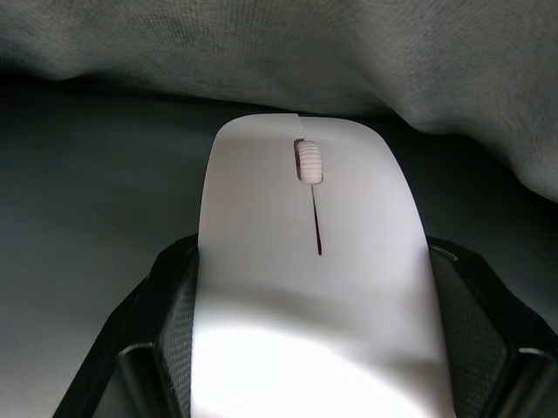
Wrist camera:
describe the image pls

A white computer mouse sits between two black gripper fingers on a dark surface, with grey fabric behind it.

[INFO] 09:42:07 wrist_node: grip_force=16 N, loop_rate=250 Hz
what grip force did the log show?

The log shows a grip force of 16 N.

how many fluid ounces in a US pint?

There are 16 US fluid ounces in a US pint.

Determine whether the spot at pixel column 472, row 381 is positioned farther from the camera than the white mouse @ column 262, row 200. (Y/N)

N.

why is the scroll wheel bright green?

It's not green, it's whitish

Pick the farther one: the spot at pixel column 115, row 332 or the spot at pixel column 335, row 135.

The spot at pixel column 335, row 135.

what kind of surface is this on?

It's a smooth, dark grey surface with grey fabric along the far side.

